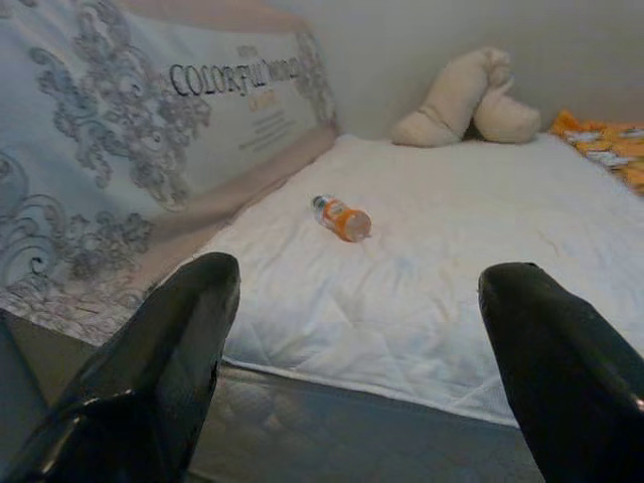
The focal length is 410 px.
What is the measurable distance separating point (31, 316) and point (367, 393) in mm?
401

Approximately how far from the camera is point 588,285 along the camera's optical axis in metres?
0.57

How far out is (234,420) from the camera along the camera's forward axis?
23.54 inches

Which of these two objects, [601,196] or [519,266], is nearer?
[519,266]

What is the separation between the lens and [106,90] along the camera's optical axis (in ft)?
2.11

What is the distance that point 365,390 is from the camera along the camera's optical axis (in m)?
0.50

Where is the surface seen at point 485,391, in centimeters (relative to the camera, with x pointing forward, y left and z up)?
(47.3, -18.3, -17.2)

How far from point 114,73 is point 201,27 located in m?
0.32

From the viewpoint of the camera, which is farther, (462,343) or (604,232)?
(604,232)

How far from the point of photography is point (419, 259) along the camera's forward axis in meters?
0.67

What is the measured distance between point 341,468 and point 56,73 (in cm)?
67.7

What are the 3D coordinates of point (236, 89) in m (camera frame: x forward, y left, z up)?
(0.996, 0.216, 0.370)

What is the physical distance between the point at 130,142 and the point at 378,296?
47.0 centimetres

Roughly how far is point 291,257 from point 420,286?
222 millimetres

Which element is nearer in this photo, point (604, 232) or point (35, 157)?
point (35, 157)

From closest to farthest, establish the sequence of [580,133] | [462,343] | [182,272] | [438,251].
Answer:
[182,272] → [462,343] → [438,251] → [580,133]

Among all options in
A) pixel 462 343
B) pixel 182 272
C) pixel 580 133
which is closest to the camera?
pixel 182 272

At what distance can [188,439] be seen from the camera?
0.241ft

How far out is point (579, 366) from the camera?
0.211 feet

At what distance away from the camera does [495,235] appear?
724 mm

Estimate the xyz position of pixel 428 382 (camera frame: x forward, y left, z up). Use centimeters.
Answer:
(48.5, -12.0, -16.5)

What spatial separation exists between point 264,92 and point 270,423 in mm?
866

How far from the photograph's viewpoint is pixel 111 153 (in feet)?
2.08
